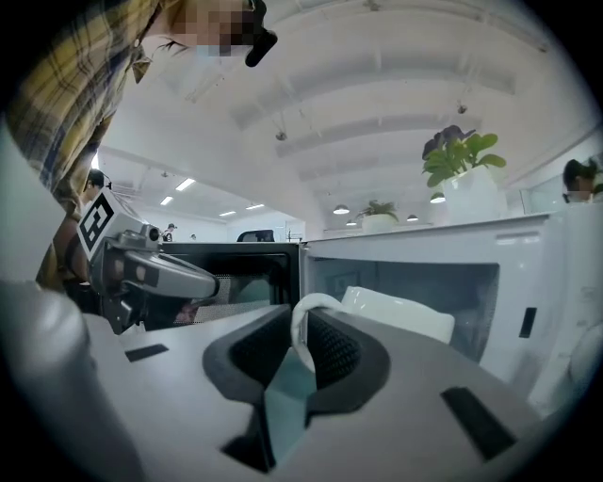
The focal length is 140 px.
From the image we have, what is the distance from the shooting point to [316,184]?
193.35 inches

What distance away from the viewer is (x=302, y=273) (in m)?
0.296

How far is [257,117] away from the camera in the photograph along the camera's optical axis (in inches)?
90.41

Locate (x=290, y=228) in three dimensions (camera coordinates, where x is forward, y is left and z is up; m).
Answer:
(5.668, 0.490, 0.371)

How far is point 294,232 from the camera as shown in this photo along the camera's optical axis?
5696mm

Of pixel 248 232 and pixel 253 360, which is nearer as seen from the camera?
pixel 253 360

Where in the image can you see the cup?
(396, 315)

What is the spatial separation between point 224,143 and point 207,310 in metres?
3.273

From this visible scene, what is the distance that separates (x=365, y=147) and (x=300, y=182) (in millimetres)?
2535

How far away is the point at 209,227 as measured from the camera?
514.8cm

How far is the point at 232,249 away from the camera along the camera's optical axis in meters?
0.255

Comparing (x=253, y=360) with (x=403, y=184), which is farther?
(x=403, y=184)

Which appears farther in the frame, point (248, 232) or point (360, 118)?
point (360, 118)

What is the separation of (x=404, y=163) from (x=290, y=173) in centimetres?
357.0

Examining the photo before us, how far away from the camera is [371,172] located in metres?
4.034

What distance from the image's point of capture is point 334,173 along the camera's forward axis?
171.15 inches

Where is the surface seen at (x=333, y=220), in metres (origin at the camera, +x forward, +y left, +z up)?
(6.143, -1.333, 0.740)

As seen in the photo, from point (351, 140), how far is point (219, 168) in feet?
10.308
